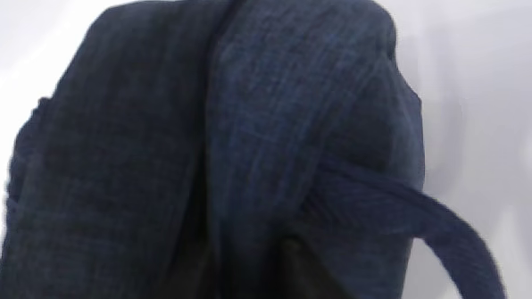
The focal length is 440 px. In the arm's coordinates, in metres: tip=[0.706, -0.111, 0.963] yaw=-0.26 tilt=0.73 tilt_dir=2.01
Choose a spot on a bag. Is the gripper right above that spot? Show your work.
Bag: at (229, 137)
Going straight down, the gripper lands at: (244, 266)
Offset right in the picture ~ 0.006 m (measured parallel to the ground, though from here the point appears left of the landing spot)
Offset up in the picture ~ 0.033 m
Picture right, in the arm's axes = (cos(yaw), sin(yaw)) = (cos(-0.26), sin(-0.26)) = (0.966, -0.257)
Picture up, in the arm's axes = (-sin(yaw), cos(yaw)) = (0.257, 0.966)
Move = offset right * picture right + offset up * picture up = 0.006 * (0.966, -0.257) + 0.033 * (0.257, 0.966) = (0.014, 0.030) m
Goal = tip + move = (0.706, -0.111) + (0.014, 0.030) = (0.720, -0.081) m
Length of the move = sqrt(0.014**2 + 0.030**2) = 0.033 m
Lined up (within 0.02 m)? 0.033 >= 0.02, so no
